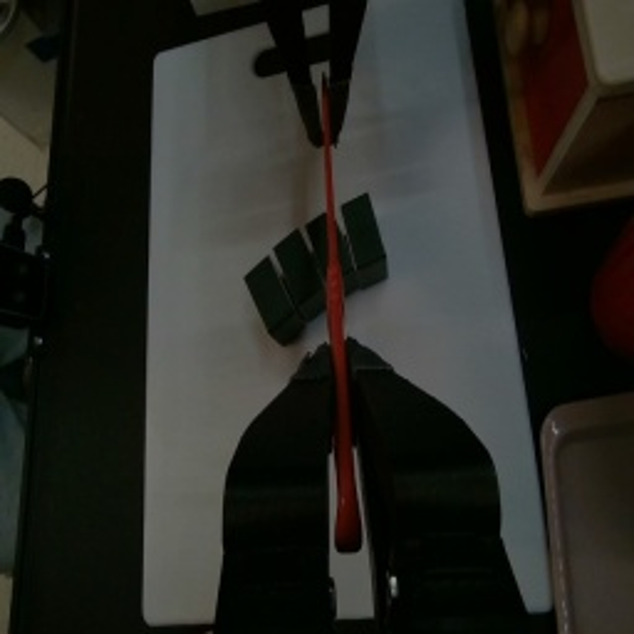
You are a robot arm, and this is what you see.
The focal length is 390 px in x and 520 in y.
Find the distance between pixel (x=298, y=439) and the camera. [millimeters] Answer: 82 millimeters
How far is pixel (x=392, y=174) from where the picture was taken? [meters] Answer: 0.298 meters
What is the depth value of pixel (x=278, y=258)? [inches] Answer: 10.5 inches
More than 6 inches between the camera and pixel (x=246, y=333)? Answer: yes
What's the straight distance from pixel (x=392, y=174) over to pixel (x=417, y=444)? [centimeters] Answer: 24.5 centimeters
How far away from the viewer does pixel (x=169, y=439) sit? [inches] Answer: 11.6 inches
